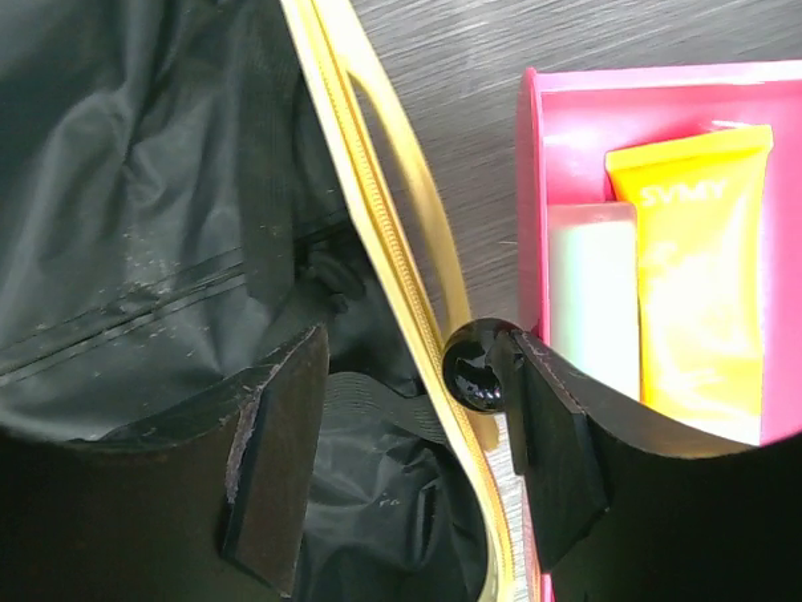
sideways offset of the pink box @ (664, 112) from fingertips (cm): right by 8
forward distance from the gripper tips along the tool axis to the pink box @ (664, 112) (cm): 6
